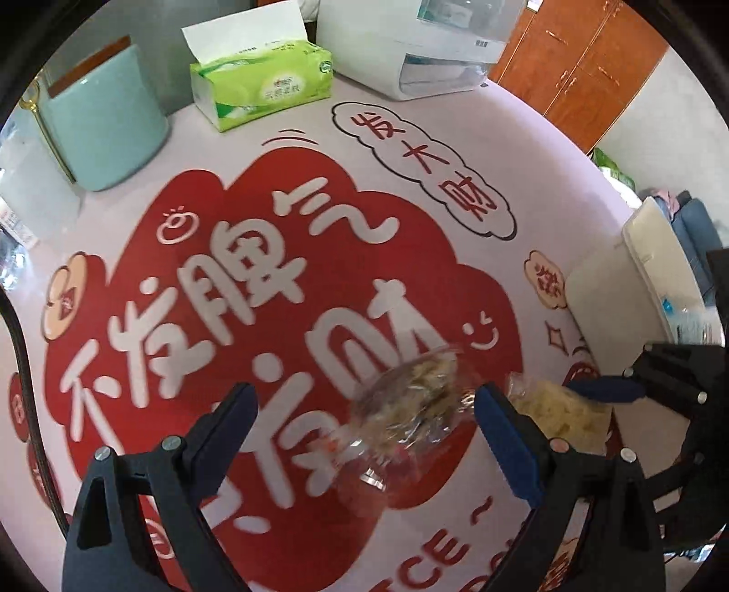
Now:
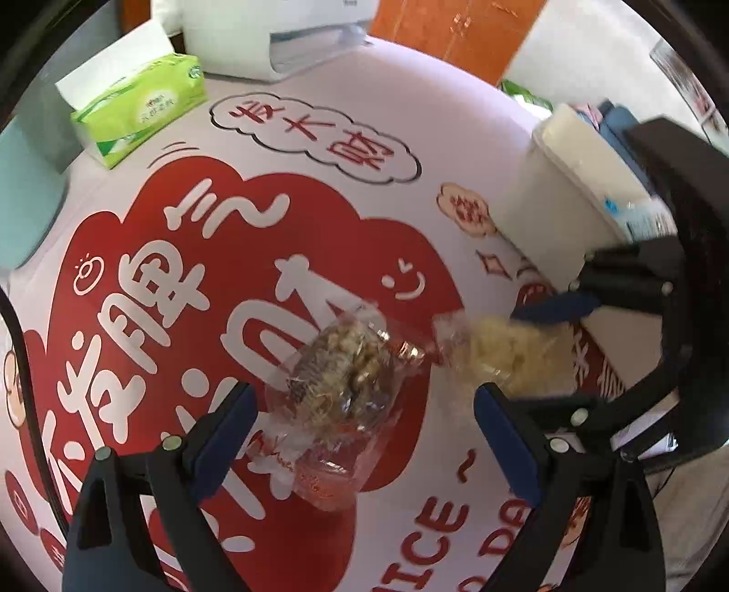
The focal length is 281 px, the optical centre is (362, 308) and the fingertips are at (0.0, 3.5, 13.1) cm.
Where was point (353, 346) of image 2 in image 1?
[436, 383]
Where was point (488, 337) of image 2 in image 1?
[546, 401]
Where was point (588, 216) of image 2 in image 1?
[646, 311]
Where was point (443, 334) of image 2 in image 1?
[515, 389]
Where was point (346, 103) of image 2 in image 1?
[461, 144]
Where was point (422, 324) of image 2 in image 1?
[488, 375]
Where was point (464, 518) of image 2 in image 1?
[462, 556]
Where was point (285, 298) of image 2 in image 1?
[376, 316]
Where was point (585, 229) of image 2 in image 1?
[641, 323]
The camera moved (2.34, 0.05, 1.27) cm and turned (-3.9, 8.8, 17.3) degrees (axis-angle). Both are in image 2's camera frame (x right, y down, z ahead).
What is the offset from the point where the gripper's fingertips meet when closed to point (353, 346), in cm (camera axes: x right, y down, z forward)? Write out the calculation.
Same point in image 1: (436, 383)
Lens distortion: too large to triangulate
Depth by eye ~ 10.9 cm
Right of the camera = (x - centre x) * depth / focal length = (353 - 362) * 10.9 / 281 = -0.3 cm
Down from the camera = (y - centre y) * depth / focal length = (346 - 308) * 10.9 / 281 = 1.5 cm
From the fingertips = (right, down, depth) - fingertips = (-0.3, 1.5, 10.9) - (0.0, 3.5, 13.1) = (-0.3, -2.0, -2.2) cm
If I closed now, would that point be between the fingertips? no
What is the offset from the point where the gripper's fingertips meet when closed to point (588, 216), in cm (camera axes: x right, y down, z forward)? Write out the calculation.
Same point in image 1: (646, 311)
Lens distortion: too large to triangulate
Depth by eye ~ 12.8 cm
Right of the camera ~ 14.4 cm
Down from the camera ~ -5.8 cm
From the fingertips = (right, down, depth) - fingertips = (14.4, -5.8, 12.8) - (0.0, 3.5, 13.1) = (14.4, -9.3, -0.3) cm
If I closed now, would that point be between the fingertips? no
